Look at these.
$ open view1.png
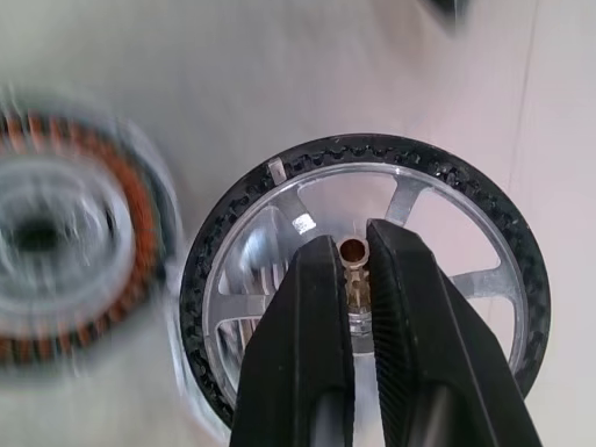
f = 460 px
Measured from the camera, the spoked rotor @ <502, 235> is 103 millimetres away.
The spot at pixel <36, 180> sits 158 millimetres from the camera.
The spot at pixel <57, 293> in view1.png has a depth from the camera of 159 millimetres.
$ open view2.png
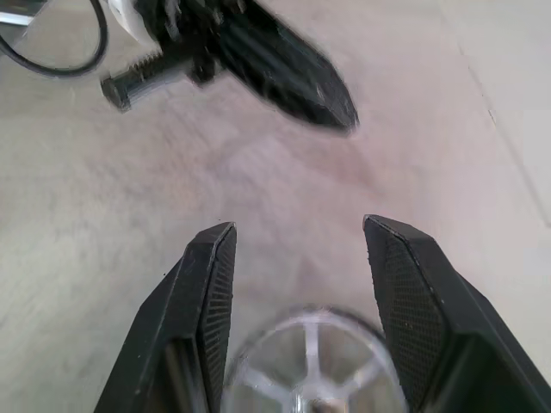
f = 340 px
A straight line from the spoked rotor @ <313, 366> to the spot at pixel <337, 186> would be 105 millimetres long.
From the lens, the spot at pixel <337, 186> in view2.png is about 208 millimetres away.
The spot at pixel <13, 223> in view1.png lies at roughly 153 millimetres from the camera.
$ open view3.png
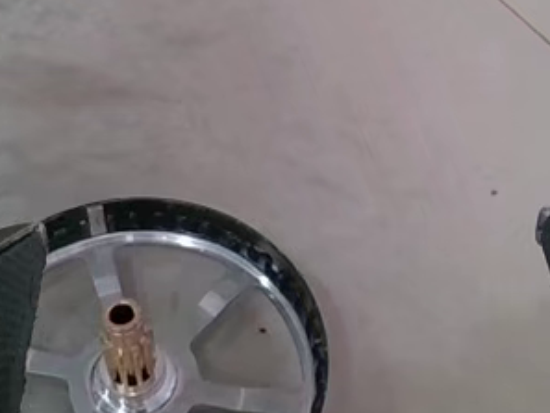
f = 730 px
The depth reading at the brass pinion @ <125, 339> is 154 millimetres.
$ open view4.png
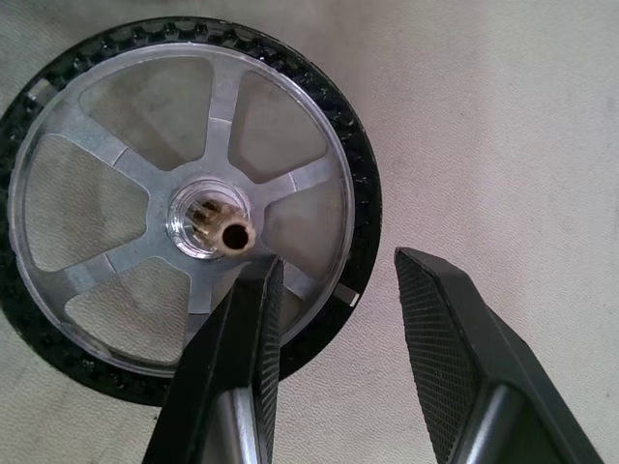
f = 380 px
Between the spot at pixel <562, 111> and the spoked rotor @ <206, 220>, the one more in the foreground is the spoked rotor @ <206, 220>.
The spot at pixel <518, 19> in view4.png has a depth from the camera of 137 millimetres.
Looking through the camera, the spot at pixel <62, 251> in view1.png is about 161 millimetres away.
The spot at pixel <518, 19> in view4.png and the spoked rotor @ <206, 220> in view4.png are 133 millimetres apart.
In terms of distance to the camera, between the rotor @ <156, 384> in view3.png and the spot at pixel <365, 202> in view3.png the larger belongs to the spot at pixel <365, 202> in view3.png.
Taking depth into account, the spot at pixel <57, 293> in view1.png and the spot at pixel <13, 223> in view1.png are 27 millimetres apart.
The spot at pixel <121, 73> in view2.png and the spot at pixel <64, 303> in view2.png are 104 millimetres apart.
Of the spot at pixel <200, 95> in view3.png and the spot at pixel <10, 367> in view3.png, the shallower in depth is the spot at pixel <10, 367> in view3.png.
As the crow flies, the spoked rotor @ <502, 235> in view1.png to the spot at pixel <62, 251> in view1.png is 141 millimetres.
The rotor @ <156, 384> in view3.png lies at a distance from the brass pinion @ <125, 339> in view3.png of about 19 millimetres.
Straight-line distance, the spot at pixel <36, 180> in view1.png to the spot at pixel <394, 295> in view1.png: 139 millimetres.
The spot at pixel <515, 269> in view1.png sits 103 millimetres from the camera.
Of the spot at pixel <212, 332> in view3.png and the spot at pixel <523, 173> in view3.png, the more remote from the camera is the spot at pixel <523, 173> in view3.png.
